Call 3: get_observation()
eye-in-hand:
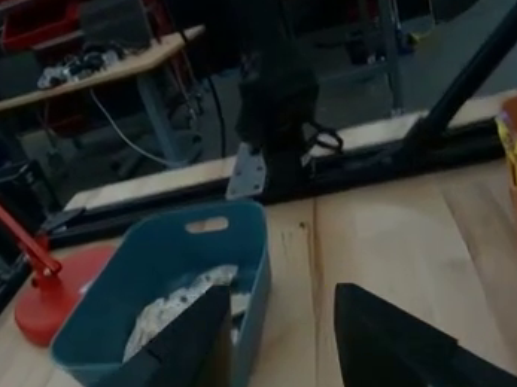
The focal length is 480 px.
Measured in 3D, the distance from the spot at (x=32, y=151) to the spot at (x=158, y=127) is 138.0cm.
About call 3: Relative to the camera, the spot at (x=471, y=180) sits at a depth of 53.3cm.
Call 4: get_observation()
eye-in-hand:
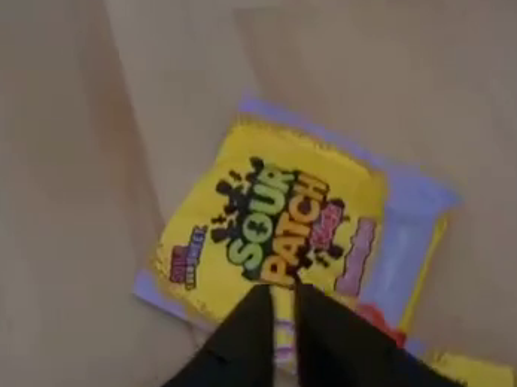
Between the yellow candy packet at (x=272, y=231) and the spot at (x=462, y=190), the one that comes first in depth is the yellow candy packet at (x=272, y=231).
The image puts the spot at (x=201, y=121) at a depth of 16.9cm.
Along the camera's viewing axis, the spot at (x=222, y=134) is 16.8cm out.
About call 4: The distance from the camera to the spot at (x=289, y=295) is 14.0cm.
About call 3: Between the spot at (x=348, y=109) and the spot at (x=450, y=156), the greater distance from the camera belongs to the spot at (x=348, y=109).
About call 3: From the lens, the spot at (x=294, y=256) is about 50.1cm away.
